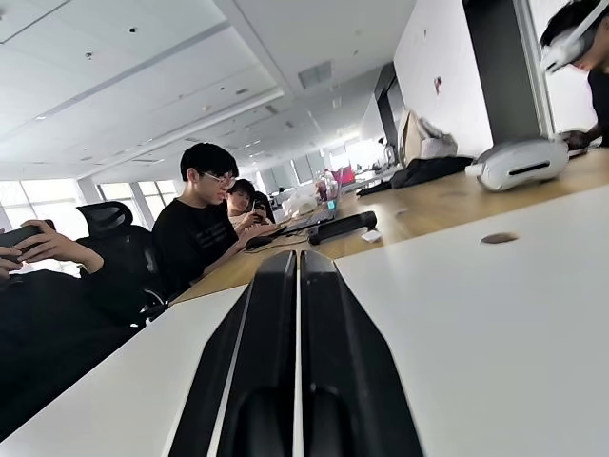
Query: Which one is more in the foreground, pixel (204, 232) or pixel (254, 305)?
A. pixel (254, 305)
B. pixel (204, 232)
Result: A
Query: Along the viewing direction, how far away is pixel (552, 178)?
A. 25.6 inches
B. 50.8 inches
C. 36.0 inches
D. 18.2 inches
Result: A
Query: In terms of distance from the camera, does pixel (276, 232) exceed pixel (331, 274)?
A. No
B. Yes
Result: B
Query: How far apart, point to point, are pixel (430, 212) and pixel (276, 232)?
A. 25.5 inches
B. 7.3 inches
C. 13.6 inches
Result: A
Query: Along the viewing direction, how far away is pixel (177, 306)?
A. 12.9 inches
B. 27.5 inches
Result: B
